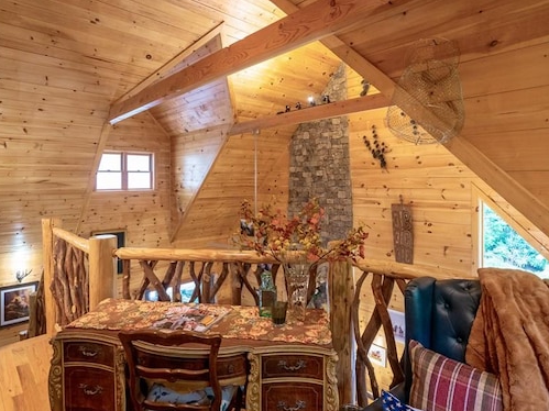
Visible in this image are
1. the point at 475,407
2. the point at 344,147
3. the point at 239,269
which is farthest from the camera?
the point at 344,147

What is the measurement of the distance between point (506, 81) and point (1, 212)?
6.16m

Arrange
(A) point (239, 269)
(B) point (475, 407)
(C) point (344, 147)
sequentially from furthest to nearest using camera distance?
1. (C) point (344, 147)
2. (A) point (239, 269)
3. (B) point (475, 407)

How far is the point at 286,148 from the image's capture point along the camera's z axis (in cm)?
683

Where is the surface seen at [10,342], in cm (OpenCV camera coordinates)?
(-457, 236, 593)

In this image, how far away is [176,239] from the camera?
24.1ft

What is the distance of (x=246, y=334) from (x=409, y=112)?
5.34 feet

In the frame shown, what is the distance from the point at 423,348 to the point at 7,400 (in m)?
2.85

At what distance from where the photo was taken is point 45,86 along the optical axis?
13.2ft

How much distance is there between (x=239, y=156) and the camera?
6257 millimetres

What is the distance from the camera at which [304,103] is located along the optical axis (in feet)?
19.9

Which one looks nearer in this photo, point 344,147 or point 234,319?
point 234,319

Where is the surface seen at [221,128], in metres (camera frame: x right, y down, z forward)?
(-0.89, -1.30, 5.68)

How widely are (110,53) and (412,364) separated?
4.37 meters

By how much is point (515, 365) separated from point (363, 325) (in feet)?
17.6

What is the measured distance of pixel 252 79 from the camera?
5.08 m

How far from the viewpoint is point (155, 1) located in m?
3.65

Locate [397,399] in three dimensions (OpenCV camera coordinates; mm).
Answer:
(482, 759, 1379)

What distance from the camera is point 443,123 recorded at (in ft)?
6.66

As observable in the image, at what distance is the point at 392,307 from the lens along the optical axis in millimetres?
5573

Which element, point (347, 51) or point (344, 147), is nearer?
point (347, 51)

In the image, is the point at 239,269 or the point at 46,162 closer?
the point at 239,269

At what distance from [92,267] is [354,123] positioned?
459cm
